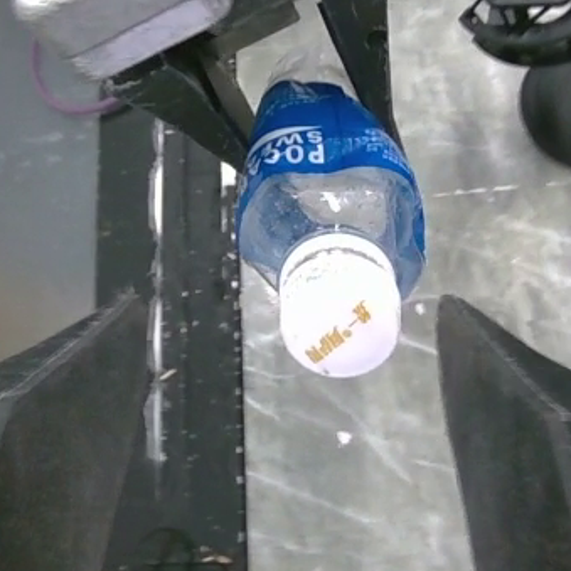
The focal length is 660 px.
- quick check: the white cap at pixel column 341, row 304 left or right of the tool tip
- Right.
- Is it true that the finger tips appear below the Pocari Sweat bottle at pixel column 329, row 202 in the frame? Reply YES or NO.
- YES.
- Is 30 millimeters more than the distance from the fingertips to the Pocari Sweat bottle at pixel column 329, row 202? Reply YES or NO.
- NO.
